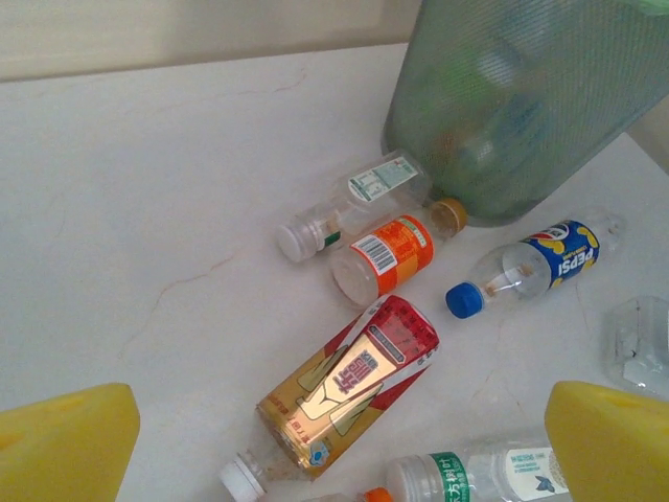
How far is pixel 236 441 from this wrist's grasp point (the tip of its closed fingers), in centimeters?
25.3

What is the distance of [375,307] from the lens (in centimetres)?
32.7

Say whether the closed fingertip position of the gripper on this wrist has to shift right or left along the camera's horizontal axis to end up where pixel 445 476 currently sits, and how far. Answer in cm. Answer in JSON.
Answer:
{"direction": "right", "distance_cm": 7.6}

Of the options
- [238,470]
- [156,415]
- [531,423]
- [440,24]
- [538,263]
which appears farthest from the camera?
[538,263]

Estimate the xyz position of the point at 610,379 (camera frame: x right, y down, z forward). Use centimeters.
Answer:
(27.3, 12.7, 40.3)

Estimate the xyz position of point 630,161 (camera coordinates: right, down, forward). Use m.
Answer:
(0.435, -0.131, 0.598)

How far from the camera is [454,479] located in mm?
284

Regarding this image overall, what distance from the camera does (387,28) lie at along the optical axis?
0.609m

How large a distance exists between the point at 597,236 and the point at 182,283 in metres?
0.412

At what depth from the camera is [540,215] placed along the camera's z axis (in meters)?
0.500

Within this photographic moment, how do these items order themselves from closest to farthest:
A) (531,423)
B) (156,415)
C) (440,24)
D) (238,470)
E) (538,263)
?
1. (238,470)
2. (156,415)
3. (440,24)
4. (531,423)
5. (538,263)

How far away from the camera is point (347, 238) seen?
1.282ft

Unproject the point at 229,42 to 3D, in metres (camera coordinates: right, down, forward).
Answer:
(-0.134, -0.263, 0.517)

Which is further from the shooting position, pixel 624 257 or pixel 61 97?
pixel 624 257

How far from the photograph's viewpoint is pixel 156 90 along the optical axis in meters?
0.475

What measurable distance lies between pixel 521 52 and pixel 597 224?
0.741ft

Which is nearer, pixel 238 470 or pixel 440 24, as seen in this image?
pixel 238 470

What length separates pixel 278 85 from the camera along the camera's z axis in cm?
52.4

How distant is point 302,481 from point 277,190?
27.4 centimetres

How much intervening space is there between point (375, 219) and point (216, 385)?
8.00 inches

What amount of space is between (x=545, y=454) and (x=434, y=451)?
0.083 meters

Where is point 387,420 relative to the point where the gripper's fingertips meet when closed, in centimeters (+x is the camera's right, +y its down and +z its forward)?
(4.2, 10.6, 24.6)

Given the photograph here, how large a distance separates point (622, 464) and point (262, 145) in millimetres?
445

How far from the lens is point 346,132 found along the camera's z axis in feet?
1.656

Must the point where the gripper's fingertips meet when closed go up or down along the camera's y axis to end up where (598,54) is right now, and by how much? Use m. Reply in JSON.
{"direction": "up", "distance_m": 0.168}

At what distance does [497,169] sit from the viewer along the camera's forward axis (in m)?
0.390
